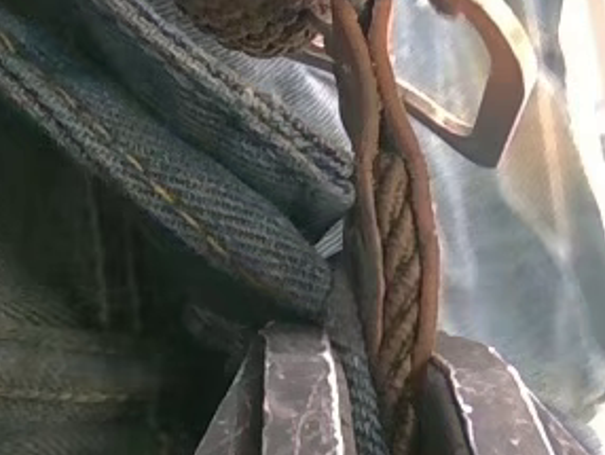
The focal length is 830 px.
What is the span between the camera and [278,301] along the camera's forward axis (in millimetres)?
88

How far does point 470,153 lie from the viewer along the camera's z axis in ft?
0.348

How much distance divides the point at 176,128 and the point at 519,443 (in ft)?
0.158

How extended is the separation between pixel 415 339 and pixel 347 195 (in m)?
0.020

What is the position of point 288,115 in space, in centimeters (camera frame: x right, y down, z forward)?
(-0.1, -1.2, 9.1)

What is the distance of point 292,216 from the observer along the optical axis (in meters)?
0.095

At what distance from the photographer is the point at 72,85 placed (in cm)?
8.6

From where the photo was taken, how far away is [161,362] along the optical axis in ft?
0.348

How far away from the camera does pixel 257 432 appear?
70mm

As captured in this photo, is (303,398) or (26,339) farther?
(26,339)

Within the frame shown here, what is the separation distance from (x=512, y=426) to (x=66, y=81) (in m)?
0.055

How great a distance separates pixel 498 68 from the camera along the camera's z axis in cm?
9.3

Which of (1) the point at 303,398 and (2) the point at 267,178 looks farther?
(2) the point at 267,178

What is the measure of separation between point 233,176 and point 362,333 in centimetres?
2.2

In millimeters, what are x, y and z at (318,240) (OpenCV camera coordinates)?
(2, 2, 96)

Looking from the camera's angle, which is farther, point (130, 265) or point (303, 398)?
point (130, 265)

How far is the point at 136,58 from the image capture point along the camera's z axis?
0.087 meters
